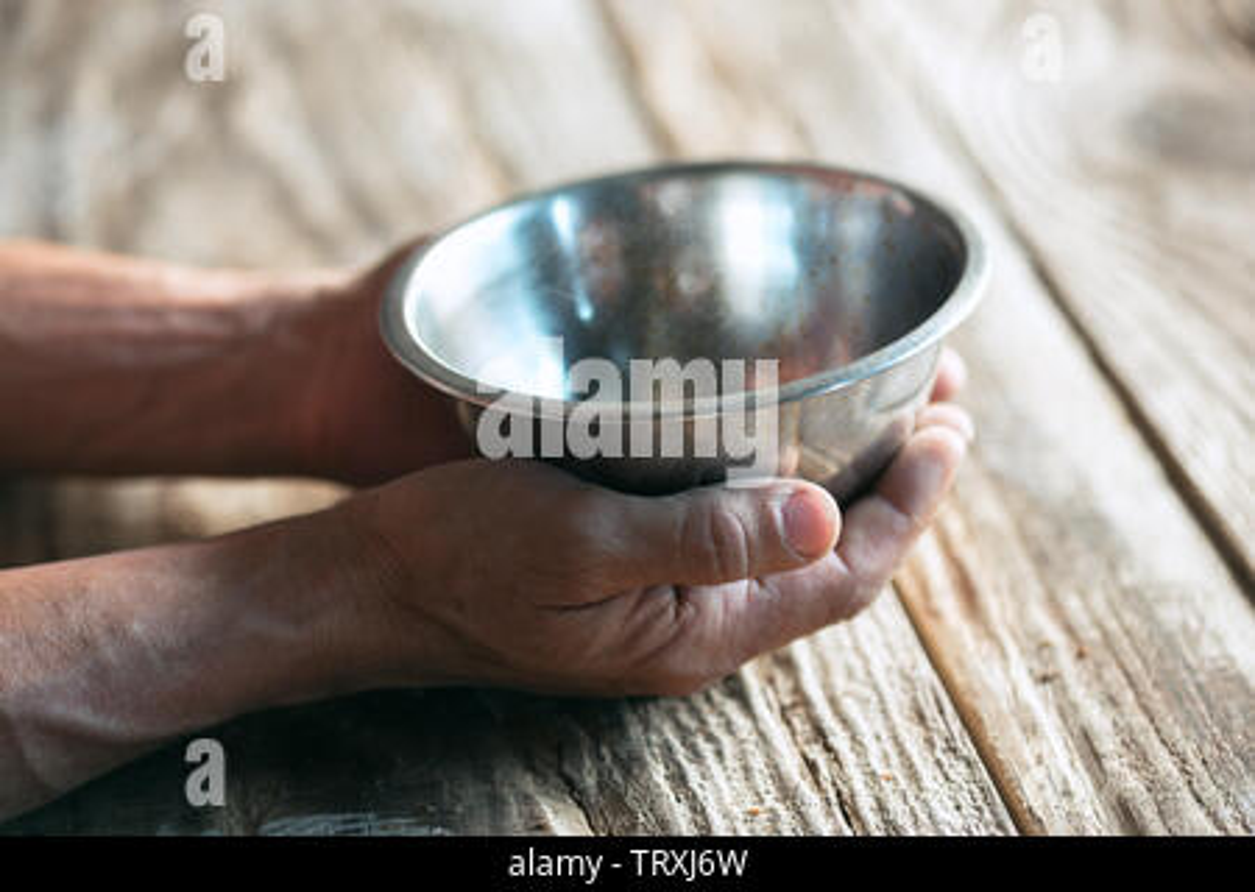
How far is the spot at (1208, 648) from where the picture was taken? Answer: About 54.0cm.
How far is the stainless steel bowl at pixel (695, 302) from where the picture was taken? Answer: About 62.0cm.
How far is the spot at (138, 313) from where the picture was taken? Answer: About 65.2cm.
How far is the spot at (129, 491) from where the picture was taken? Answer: About 65.9cm.
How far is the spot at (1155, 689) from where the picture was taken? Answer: About 52.9cm.
